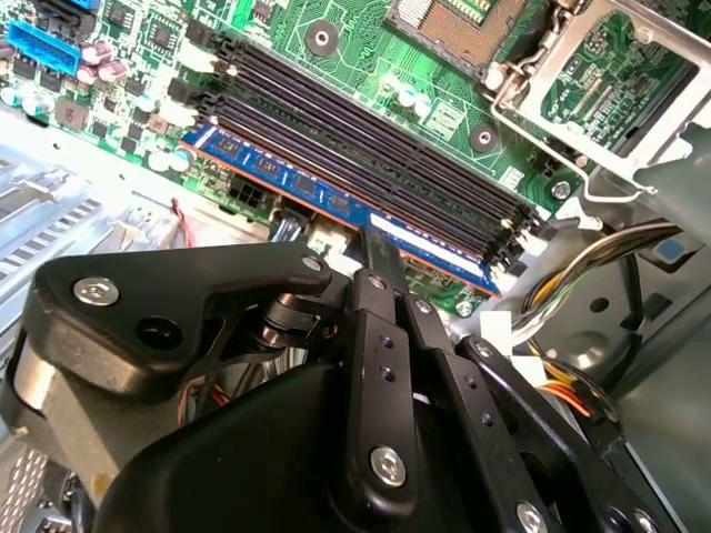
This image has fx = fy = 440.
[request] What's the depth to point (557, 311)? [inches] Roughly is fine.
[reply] 9
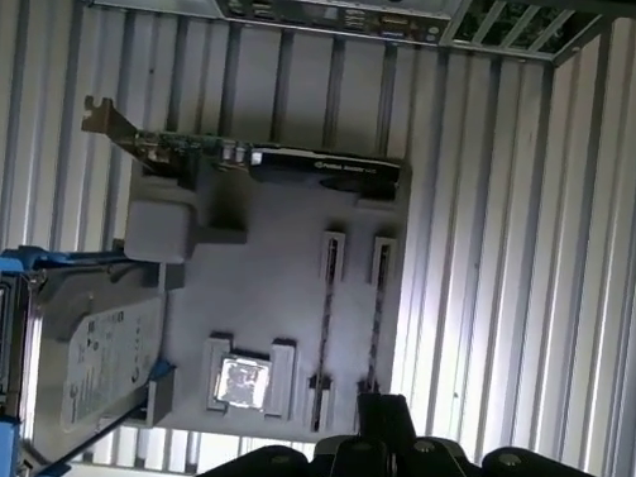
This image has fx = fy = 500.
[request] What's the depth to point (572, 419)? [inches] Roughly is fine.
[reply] 14
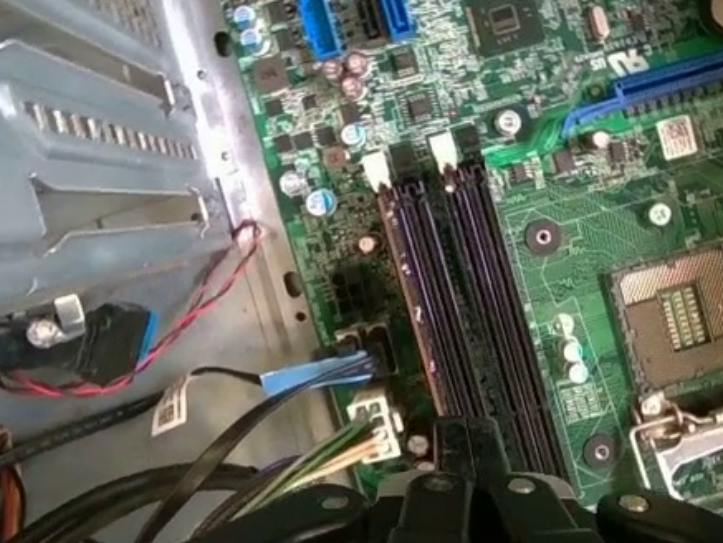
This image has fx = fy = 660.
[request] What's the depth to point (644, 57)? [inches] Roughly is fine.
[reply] 8
